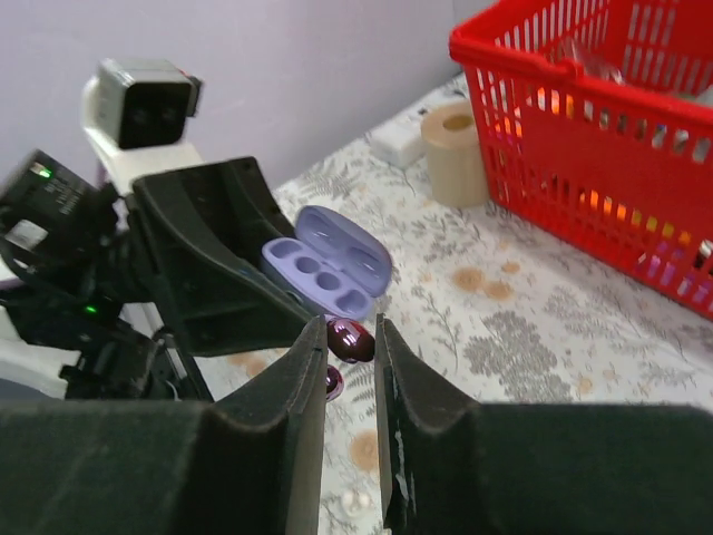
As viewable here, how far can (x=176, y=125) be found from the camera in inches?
9.52

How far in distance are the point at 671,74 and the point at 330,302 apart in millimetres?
629

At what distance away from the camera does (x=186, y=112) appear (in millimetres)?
241

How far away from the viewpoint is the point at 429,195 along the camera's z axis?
664mm

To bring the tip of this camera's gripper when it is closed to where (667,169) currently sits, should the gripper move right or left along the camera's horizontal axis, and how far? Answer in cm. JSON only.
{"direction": "right", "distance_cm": 25.9}

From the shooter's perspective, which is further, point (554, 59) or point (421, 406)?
point (554, 59)

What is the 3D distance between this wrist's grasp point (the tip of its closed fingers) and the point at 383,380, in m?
0.057

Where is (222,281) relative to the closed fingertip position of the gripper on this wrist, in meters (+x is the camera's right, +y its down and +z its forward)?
(-0.067, -0.015, 0.071)

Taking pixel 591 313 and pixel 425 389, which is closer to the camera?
pixel 425 389

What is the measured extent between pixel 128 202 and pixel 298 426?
200 millimetres

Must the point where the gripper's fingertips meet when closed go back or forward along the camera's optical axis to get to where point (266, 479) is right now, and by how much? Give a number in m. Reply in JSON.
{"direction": "back", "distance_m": 0.097}

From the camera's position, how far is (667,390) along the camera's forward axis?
41.1 cm

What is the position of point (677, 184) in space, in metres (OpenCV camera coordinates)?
(0.267, -0.073, 0.360)

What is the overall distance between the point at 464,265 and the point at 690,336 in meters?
0.247

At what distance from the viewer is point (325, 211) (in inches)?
8.71

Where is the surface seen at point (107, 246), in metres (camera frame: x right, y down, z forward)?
(-0.164, -0.017, 0.285)

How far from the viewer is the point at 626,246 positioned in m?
0.464

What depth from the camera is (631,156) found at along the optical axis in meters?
0.379

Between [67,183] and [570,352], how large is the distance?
1.535ft

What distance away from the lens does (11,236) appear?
24.9cm

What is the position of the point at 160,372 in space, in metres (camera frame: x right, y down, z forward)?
(-0.249, 0.128, 0.554)

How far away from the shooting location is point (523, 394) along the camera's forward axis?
44.3cm

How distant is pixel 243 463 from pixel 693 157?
413mm

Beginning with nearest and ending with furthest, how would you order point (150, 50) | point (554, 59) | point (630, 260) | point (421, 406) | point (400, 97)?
point (421, 406) → point (630, 260) → point (554, 59) → point (150, 50) → point (400, 97)

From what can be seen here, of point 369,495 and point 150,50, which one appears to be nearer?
point 369,495

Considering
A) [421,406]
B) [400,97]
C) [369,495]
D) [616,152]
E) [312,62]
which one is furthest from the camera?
[400,97]

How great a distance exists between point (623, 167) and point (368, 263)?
0.310 m
